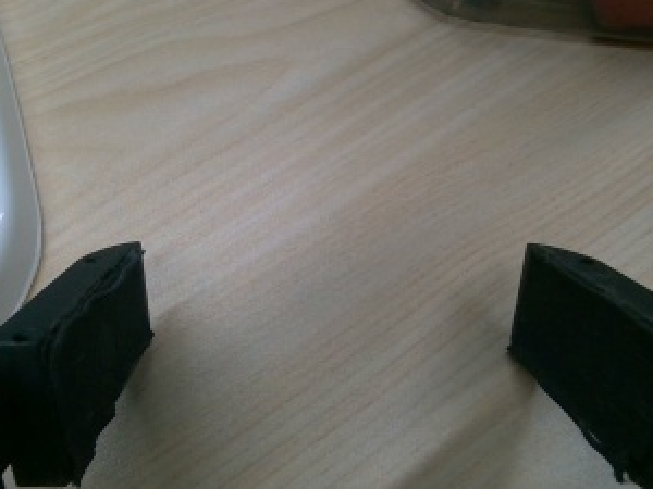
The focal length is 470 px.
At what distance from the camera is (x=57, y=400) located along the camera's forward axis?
59 millimetres

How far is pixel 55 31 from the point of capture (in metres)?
0.148

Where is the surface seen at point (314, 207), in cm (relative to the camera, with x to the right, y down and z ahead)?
(-0.3, -1.0, 12.3)

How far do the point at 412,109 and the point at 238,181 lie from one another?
0.183 feet

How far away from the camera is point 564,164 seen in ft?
0.444

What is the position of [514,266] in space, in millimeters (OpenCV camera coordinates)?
(46, 5, 120)

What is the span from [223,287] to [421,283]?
0.048m

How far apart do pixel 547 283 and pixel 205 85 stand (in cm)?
10.8

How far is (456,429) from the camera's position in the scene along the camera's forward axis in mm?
101

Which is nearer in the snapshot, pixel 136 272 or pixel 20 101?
pixel 136 272

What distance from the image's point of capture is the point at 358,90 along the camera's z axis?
14.3cm

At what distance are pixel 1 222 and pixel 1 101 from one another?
0.043m

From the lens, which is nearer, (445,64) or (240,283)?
(240,283)

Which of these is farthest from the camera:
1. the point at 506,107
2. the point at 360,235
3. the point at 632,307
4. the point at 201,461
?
the point at 506,107

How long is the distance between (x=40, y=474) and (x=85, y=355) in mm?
17

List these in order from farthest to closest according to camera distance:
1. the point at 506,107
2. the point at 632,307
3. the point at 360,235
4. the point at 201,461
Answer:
the point at 506,107, the point at 360,235, the point at 201,461, the point at 632,307

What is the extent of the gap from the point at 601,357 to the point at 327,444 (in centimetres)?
5.3

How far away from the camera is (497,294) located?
0.116 metres

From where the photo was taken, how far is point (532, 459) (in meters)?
0.099

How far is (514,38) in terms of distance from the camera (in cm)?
15.8

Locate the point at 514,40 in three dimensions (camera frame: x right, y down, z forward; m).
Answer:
(0.060, -0.066, 0.157)

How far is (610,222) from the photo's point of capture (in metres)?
0.127

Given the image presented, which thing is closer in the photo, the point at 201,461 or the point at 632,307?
the point at 632,307
